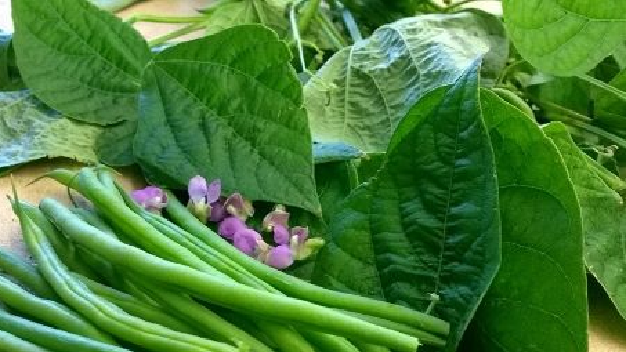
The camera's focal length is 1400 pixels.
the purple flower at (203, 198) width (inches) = 0.5
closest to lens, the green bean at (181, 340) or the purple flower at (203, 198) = green bean
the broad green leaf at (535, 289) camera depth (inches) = 18.4
